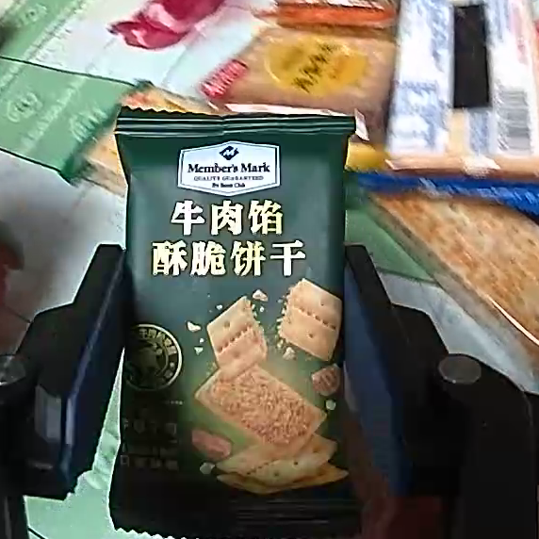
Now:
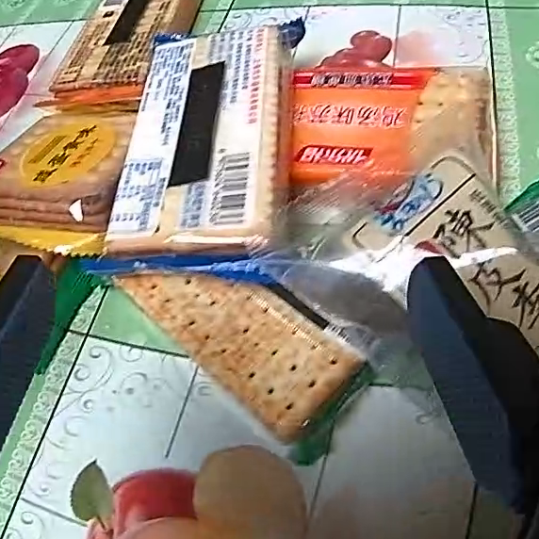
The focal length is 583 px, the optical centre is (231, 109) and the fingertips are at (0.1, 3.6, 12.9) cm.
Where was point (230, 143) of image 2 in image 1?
[506, 78]
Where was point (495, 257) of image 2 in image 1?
out of view
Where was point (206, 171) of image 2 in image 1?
[487, 100]
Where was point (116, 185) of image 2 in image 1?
[389, 101]
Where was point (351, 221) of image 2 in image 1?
out of view
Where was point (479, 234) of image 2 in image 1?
out of view
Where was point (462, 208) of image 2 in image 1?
out of view
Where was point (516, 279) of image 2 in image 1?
out of view
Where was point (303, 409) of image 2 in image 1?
out of view
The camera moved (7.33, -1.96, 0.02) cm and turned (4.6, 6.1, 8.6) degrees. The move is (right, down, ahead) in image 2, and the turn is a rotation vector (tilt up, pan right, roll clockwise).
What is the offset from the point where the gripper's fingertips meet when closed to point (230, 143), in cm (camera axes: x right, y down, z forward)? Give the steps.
Match in image 1: (506, 78)
Lens distortion: too large to triangulate
Depth ≈ 19.4 cm
Right of the camera = (x - centre x) × depth / focal length = (230 - 231) × 19.4 / 583 = 0.0 cm
Down from the camera = (y - centre y) × depth / focal length = (143 - 109) × 19.4 / 583 = 1.1 cm
Offset = (right, down, depth) - fingertips = (0.0, 1.1, 19.4) - (0.1, 3.6, 12.9) = (-0.1, -2.5, 6.5) cm
Would closing now pinch that exact spot? no
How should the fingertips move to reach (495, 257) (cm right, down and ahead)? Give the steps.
Match in image 1: out of view, so can't triangulate
Depth ≈ 13.0 cm
Right of the camera ≈ 6.5 cm
Down from the camera ≈ 3.7 cm
Offset = (right, down, depth) - fingertips = (6.5, 3.7, 13.0) - (0.1, 3.6, 12.9) = (6.4, 0.1, 0.1) cm
Would closing now pinch that exact spot? no
